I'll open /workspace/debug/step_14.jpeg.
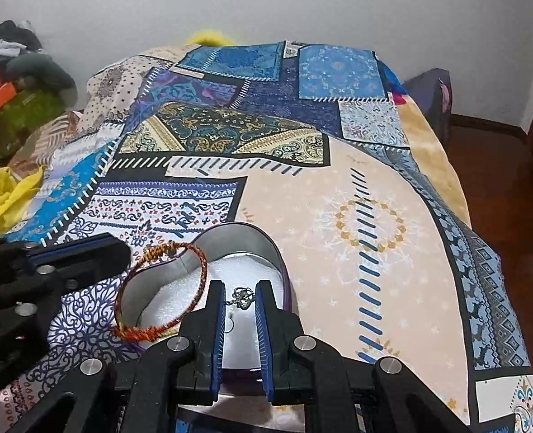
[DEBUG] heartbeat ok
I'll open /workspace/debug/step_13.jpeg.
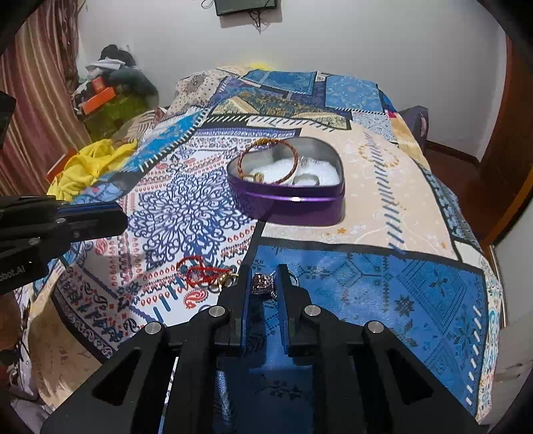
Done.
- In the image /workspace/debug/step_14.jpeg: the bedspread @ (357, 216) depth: 202 mm
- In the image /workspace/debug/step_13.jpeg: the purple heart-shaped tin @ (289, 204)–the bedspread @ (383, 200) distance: 87 mm
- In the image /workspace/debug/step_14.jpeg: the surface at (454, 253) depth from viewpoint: 173 mm
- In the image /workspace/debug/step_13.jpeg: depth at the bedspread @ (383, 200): 155 mm
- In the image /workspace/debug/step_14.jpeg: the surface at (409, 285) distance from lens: 156 mm
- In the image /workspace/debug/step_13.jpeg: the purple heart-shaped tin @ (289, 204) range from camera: 143 mm
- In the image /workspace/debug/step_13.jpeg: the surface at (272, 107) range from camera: 311 mm
